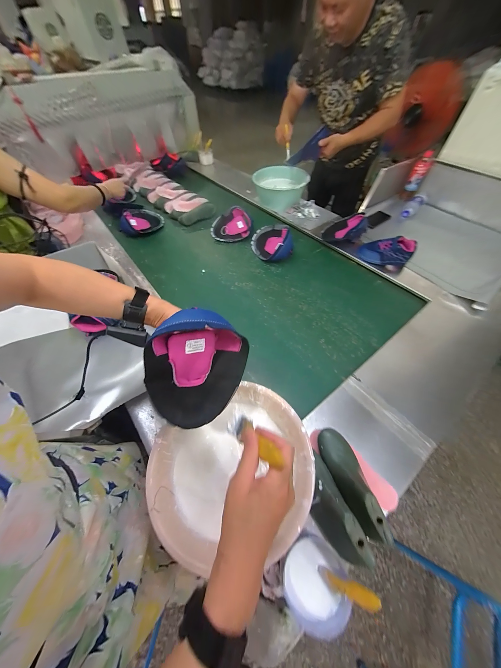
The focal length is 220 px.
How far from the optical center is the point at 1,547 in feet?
0.507

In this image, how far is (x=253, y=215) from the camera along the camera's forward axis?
53.80 inches

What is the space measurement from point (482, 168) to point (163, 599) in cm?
186.1

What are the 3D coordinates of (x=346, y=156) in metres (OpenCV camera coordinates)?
(0.619, -1.147, 1.399)

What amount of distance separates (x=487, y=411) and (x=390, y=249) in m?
1.283

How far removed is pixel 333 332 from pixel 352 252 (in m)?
0.495

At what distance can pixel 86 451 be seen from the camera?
1.447 ft

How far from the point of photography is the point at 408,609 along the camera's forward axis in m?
0.848

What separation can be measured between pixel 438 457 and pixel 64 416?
1655mm

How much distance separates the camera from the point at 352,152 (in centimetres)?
135.0

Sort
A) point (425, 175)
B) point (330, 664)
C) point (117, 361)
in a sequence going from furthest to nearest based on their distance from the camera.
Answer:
point (425, 175) > point (330, 664) > point (117, 361)

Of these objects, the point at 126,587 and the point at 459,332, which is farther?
the point at 459,332

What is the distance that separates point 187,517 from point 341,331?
2.181 ft

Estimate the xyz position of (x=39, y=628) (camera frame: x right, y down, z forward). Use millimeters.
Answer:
(-167, 233, 171)

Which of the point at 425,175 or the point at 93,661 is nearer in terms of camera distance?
the point at 93,661

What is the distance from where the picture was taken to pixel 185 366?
374 mm

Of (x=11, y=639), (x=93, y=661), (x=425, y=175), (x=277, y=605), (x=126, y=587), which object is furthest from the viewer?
(x=425, y=175)

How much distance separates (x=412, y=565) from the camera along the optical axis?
0.915 metres

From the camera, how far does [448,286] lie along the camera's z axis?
842 millimetres

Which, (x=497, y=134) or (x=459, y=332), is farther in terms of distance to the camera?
(x=497, y=134)

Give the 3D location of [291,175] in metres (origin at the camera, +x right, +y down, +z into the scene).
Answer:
(0.244, -0.946, 1.289)

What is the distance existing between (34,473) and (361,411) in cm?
64.1

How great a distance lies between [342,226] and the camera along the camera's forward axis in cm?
105.4
